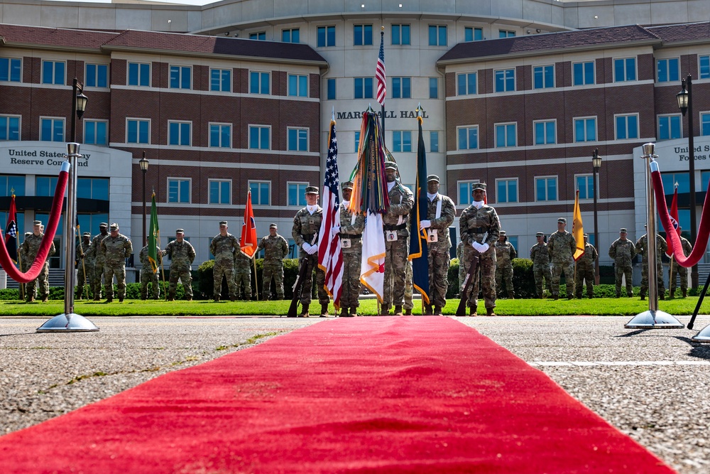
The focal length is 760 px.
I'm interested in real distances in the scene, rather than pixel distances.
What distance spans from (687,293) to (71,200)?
18.9m

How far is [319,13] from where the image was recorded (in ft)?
144

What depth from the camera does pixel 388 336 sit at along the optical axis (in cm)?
669

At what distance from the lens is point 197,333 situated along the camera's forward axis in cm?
775

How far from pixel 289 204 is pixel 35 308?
28.0m

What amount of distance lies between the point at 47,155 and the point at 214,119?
8.88 metres

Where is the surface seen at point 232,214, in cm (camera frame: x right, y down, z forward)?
(-676, -121, 4197)

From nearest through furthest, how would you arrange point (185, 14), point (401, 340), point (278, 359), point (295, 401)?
point (295, 401) → point (278, 359) → point (401, 340) → point (185, 14)

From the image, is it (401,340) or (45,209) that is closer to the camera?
(401,340)

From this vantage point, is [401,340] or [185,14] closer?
[401,340]

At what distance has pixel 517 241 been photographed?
42.0 metres

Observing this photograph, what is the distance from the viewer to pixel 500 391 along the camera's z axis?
3.30 metres

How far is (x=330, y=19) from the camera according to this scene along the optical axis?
44.0 metres

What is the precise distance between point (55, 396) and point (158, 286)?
68.8 ft

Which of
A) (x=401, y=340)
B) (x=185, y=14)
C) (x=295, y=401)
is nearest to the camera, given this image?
(x=295, y=401)

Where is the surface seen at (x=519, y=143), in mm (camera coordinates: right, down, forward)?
(9078, -5176, 42000)

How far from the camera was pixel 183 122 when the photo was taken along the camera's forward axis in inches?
1635

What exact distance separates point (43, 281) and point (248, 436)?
2032cm

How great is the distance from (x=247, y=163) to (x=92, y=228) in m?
8.97

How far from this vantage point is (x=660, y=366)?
4.56 m

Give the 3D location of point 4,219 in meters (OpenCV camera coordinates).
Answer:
(-18.49, -0.94, 40.12)

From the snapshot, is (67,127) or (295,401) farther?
(67,127)

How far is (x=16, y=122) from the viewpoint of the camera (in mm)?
40281
